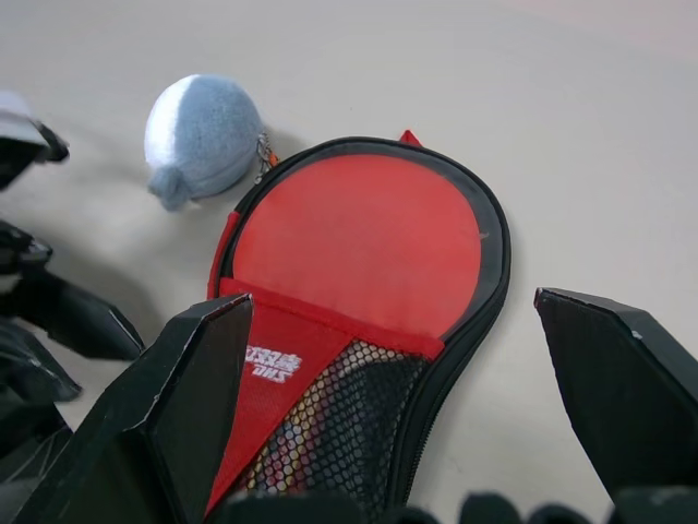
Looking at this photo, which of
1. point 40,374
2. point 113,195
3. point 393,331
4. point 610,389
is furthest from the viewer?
point 113,195

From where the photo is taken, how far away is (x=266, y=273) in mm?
239

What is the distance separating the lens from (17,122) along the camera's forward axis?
0.200m

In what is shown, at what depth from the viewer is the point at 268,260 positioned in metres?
0.244

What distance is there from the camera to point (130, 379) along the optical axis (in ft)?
0.208

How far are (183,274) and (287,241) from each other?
0.064 meters

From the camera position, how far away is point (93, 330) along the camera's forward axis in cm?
19.9

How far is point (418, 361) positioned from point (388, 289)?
0.044 metres

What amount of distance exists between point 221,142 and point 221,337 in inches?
8.17

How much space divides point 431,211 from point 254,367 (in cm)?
13.9

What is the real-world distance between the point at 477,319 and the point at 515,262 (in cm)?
5.2

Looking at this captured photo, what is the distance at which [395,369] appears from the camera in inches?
7.92

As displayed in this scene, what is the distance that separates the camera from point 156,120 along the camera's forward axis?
0.251 meters

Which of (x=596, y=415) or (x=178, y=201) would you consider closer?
(x=596, y=415)

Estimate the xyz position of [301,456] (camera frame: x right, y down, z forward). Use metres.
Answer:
(-0.017, 0.080, 0.176)

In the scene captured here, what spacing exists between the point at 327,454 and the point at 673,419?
14.0cm

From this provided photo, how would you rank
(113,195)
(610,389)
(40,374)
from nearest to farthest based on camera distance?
(610,389)
(40,374)
(113,195)

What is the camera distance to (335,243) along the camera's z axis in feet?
0.825

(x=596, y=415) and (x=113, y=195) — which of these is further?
(x=113, y=195)

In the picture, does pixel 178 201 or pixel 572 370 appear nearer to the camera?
pixel 572 370

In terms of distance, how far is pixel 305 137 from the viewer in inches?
12.64

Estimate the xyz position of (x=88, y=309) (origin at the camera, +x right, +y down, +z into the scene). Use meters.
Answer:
(-0.119, 0.022, 0.200)

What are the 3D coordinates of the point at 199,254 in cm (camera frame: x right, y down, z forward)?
(-8.8, -0.5, 26.2)
